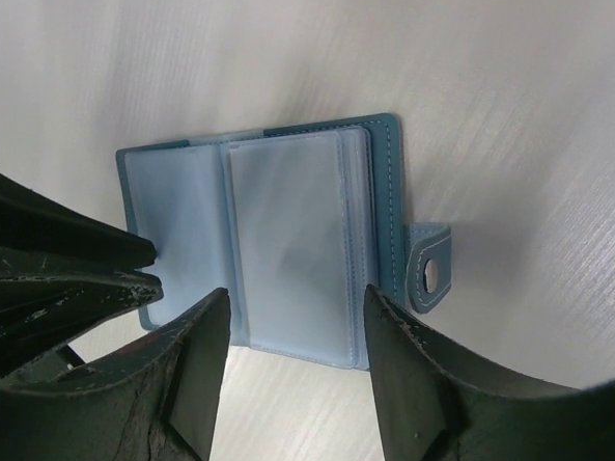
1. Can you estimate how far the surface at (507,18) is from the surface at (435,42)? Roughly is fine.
Going straight from the surface at (435,42) to the surface at (507,18) covers 2 centimeters.
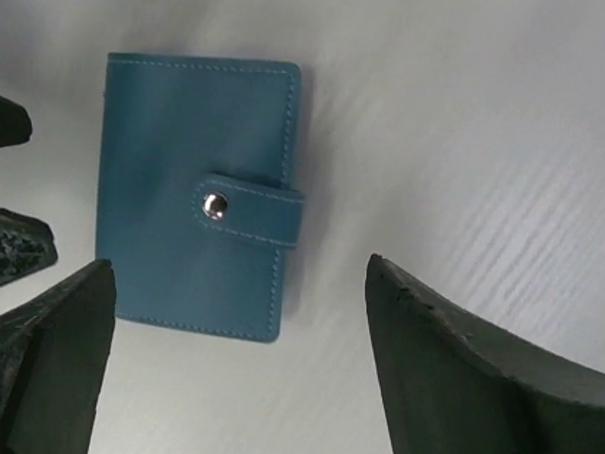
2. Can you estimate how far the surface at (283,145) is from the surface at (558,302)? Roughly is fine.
Going straight from the surface at (558,302) to the surface at (283,145) covers 11 centimeters.
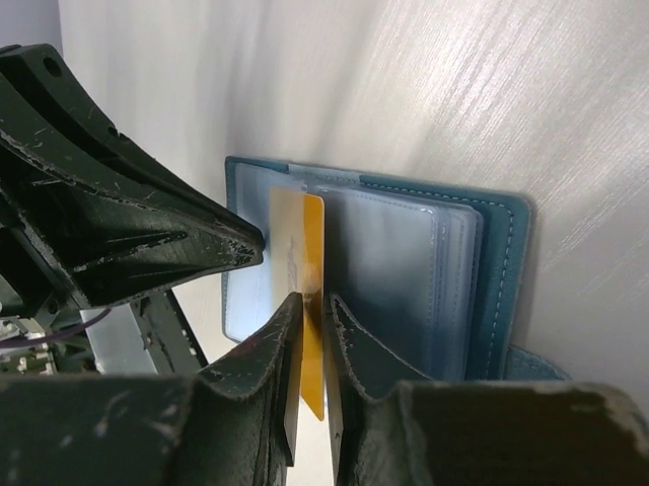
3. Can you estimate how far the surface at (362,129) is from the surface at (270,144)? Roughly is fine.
Going straight from the surface at (270,144) to the surface at (362,129) covers 6 centimeters.
